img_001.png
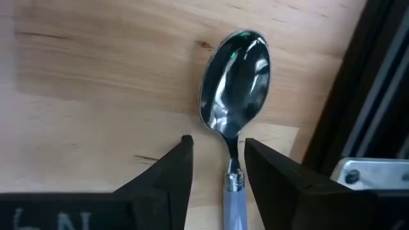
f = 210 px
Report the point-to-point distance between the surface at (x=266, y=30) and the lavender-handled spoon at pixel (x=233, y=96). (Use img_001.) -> approximately 32 millimetres
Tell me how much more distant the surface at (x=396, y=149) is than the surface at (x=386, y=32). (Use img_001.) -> approximately 21 millimetres
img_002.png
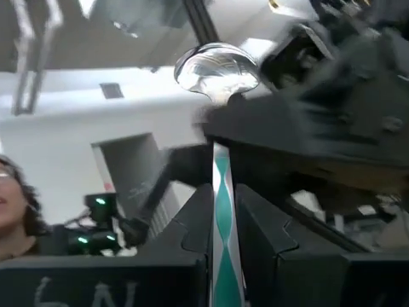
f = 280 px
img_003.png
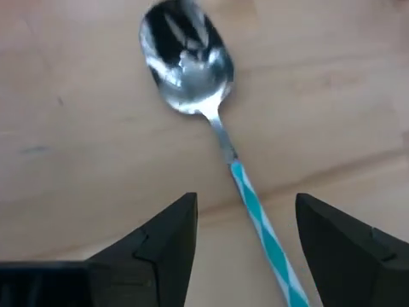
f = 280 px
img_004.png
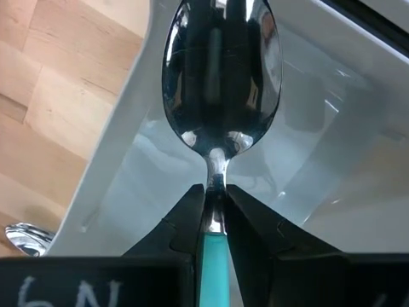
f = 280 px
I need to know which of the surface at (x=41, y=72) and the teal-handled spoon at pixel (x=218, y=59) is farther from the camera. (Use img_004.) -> the surface at (x=41, y=72)
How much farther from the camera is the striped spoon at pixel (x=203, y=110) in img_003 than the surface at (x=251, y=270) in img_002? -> 44 millimetres
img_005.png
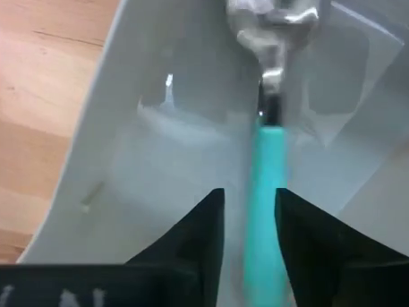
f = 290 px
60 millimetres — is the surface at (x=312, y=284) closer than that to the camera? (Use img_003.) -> no
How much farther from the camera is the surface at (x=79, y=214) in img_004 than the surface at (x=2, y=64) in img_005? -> 49 millimetres
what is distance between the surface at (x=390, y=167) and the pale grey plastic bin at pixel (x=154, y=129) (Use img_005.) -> approximately 118 millimetres
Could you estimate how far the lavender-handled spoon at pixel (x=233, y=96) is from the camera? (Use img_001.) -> approximately 91 millimetres
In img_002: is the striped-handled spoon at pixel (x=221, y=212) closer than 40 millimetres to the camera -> no
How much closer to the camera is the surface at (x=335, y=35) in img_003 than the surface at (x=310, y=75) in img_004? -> 34 millimetres
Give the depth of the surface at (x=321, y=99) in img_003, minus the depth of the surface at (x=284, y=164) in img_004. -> -51 millimetres
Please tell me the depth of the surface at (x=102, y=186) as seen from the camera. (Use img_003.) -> approximately 138 millimetres
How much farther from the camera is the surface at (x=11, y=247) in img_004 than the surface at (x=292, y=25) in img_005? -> 107 millimetres
